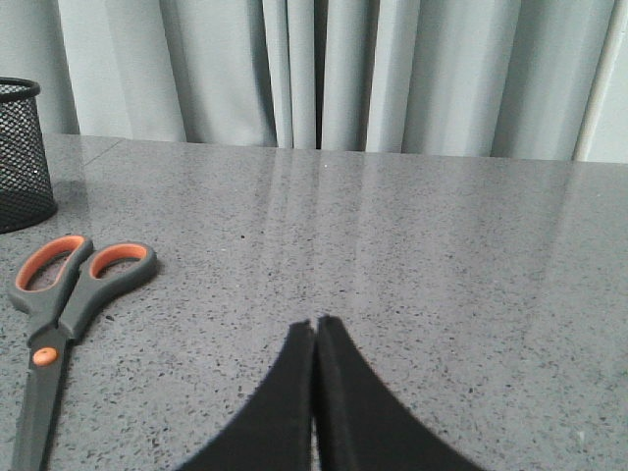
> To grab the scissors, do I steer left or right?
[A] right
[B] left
[B] left
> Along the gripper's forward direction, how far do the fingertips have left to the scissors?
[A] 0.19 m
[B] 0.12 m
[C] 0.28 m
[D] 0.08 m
[B] 0.12 m
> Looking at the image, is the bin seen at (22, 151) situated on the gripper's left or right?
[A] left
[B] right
[A] left
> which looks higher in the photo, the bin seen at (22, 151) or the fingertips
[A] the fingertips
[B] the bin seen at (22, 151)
[B] the bin seen at (22, 151)
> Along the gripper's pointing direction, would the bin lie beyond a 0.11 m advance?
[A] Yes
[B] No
[A] Yes
